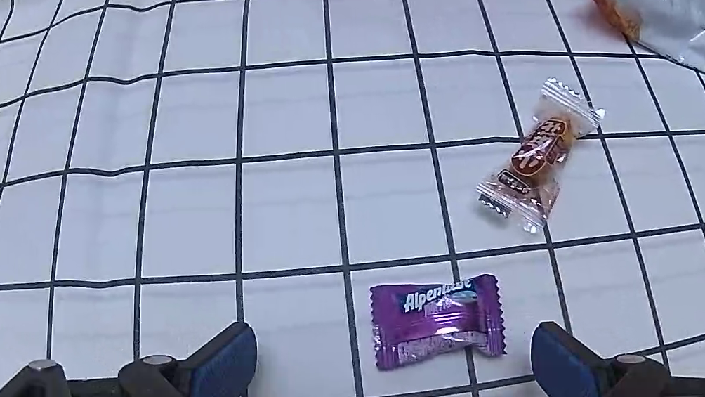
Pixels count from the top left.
### So between the purple Alpenliebe candy and the silver chip bag at (677, 7), which one is the smaller item in reality?
purple Alpenliebe candy

### Holding the camera still, in which sideways direction must the silver chip bag at (677, 7) be moved to be centred in the image?
left

### I need the purple Alpenliebe candy at the grid-patterned cloth at (189, 87). Do I move it left or right in the picture?
left

